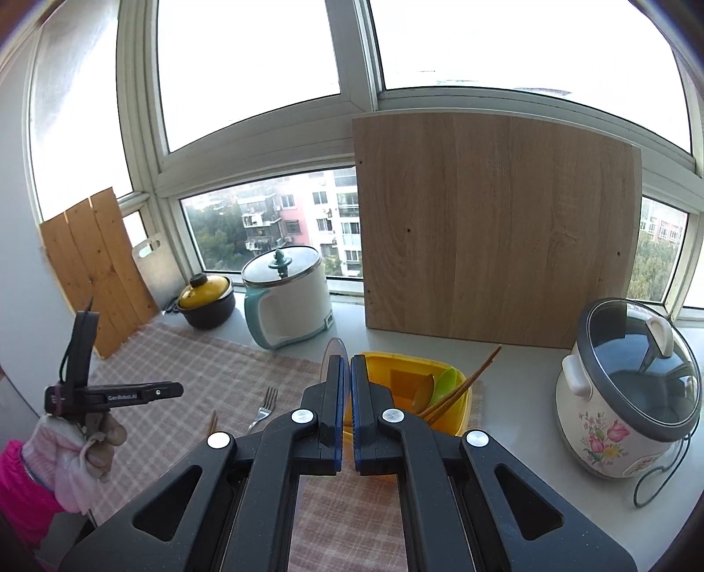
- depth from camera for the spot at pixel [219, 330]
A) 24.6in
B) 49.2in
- A
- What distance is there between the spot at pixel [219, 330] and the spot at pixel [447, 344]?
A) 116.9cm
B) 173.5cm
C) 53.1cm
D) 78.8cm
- C
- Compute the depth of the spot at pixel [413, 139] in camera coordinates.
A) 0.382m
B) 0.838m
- A
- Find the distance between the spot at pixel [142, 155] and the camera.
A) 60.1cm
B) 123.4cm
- A
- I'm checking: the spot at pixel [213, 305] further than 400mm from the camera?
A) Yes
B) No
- A
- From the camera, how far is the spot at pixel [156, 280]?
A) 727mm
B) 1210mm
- A
